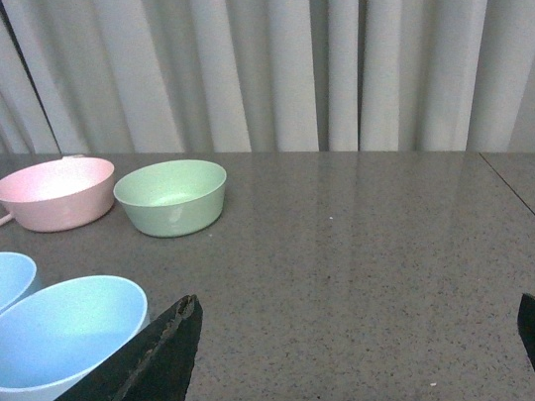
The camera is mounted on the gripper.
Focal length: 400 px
1. Suppose the image were accidentally flipped top-to-bottom. On which side of centre would the pink bowl at (52,209) then be, left or right?
left
2. If the gripper is at the image centre, which way, right or left, must it move in the image to reach the green bowl at (176,192)?
left
3. If one sentence says the pink bowl at (52,209) is not left of centre and another says the pink bowl at (52,209) is not right of centre, which sentence is correct, the second or the first?
the second
